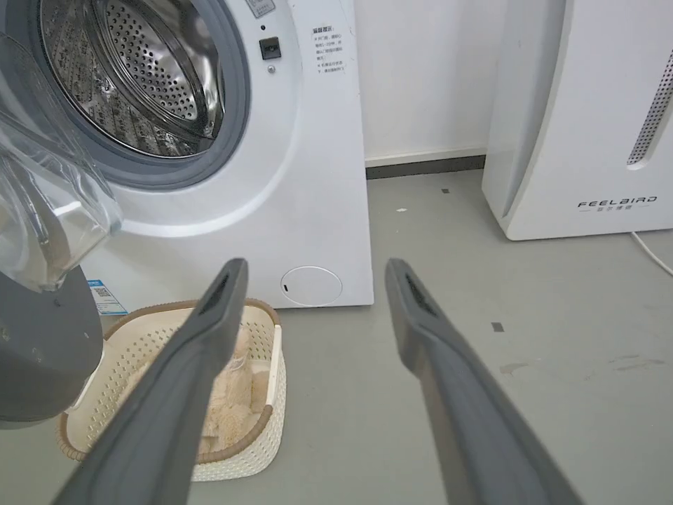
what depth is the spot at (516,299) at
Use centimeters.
67.7
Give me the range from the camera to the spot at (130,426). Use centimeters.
5.6
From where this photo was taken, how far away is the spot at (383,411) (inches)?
21.4
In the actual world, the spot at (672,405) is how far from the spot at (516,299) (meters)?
0.257
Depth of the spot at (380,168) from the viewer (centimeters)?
102.4
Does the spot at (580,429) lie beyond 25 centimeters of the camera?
yes
